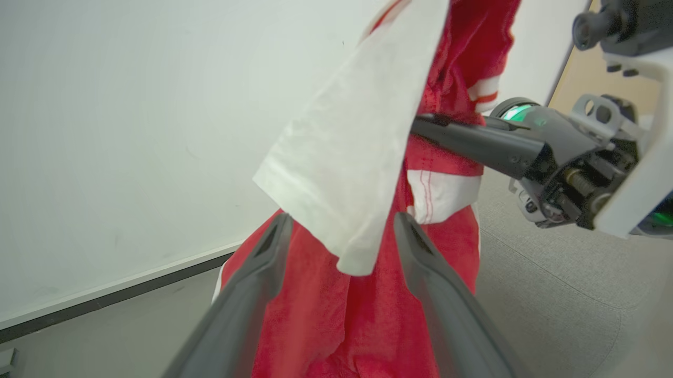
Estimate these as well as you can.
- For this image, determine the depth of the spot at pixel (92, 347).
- 21.7 in
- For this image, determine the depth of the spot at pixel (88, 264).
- 22.5 in
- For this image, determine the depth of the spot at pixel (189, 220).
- 25.9 in
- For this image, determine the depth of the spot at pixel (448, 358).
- 2.4 in
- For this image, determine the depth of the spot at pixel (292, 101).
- 25.9 in
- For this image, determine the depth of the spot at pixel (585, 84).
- 44.8 in
